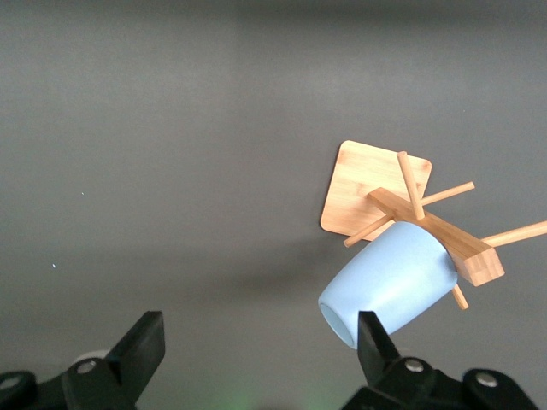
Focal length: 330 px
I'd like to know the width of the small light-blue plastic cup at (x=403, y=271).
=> ~7.3 centimetres
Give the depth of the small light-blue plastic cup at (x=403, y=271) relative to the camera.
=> ~28.1 centimetres
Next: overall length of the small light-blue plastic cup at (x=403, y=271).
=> ~12.2 centimetres
